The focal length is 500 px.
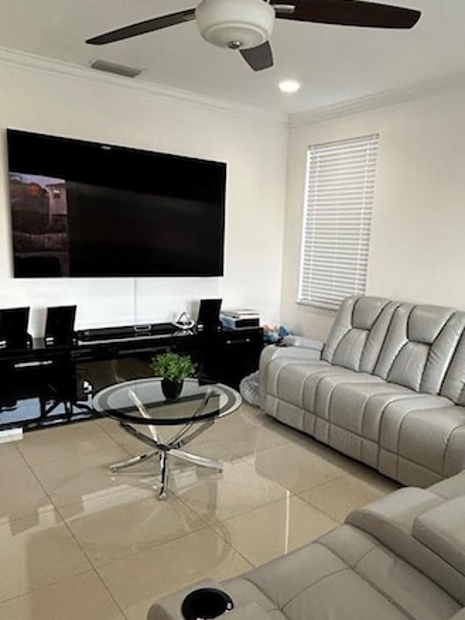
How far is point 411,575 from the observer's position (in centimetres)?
140

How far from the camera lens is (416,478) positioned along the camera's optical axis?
2.67 m

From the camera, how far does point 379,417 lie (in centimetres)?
288

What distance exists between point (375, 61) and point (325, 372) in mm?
2077

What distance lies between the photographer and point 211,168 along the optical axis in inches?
175

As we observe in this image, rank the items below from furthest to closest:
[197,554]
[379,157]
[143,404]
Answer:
1. [379,157]
2. [143,404]
3. [197,554]

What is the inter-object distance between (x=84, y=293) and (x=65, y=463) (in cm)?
147

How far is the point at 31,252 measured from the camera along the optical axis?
12.4ft

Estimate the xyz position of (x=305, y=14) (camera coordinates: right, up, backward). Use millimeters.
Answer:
(286, 1102, -1941)

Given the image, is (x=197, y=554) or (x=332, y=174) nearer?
(x=197, y=554)

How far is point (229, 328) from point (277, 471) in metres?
1.66

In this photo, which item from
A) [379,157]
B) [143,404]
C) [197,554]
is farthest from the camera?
[379,157]

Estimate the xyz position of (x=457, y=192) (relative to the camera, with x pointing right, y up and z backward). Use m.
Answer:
(1.61, 0.82, -3.51)

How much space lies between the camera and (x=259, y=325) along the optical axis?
4.66 meters

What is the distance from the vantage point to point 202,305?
4.50 m

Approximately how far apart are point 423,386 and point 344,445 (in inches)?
25.8

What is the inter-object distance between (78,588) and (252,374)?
2614 mm

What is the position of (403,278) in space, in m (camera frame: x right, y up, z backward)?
(1.37, 0.23, -3.90)

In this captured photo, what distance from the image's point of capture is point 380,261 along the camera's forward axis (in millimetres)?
4089

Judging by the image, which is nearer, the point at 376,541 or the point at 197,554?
the point at 376,541

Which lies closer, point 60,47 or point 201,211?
point 60,47

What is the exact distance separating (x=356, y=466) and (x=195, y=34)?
279 centimetres

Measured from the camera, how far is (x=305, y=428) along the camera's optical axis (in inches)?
136
